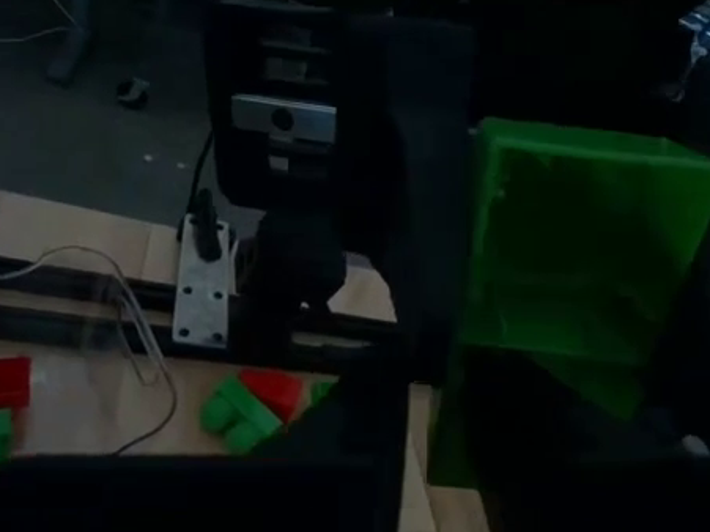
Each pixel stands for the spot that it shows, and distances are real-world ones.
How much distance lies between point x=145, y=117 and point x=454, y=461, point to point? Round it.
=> ~243 cm
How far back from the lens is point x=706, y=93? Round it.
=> ~10 cm
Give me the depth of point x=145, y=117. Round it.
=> ~225 cm
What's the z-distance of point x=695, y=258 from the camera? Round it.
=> ~7 cm
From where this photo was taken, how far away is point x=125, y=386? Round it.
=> ~44 cm
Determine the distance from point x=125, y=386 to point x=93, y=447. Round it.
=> ~6 cm
